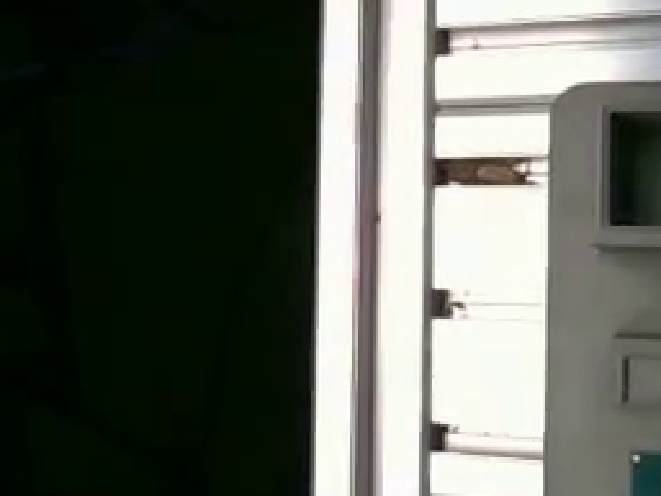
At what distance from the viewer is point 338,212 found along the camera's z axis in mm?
303

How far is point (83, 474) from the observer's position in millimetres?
1275

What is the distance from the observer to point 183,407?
122.5 cm

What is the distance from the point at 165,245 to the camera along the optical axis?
1.241 meters

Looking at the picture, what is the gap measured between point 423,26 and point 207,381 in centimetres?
96.1

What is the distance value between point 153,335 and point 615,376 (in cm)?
102.0

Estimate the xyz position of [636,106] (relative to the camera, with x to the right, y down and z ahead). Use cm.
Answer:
(7.3, -3.4, 24.5)

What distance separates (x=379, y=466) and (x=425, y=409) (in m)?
0.024

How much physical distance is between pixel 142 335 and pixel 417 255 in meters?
0.993

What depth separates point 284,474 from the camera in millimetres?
1176

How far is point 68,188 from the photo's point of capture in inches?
51.12

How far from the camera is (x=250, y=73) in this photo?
3.966 ft

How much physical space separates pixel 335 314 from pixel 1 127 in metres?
1.145

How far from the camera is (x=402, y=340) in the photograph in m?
0.297

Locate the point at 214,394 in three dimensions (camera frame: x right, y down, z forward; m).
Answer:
(-0.137, 0.172, 1.210)

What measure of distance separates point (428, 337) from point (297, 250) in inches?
35.01

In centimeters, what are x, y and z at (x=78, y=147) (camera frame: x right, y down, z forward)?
(-32.3, -12.9, 129.5)

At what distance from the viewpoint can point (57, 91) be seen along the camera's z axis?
1312mm
